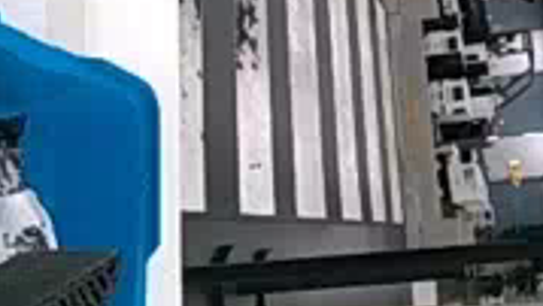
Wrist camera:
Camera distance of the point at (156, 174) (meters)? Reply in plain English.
The point at (156, 174) appears at a camera distance of 0.49 m.
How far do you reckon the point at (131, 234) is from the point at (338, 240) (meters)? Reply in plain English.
The direct distance between the point at (131, 234) and the point at (338, 240) works out to 3.80 m.
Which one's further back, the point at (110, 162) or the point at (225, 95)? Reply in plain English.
Given the point at (110, 162) and the point at (225, 95), the farther one from the lens is the point at (225, 95).
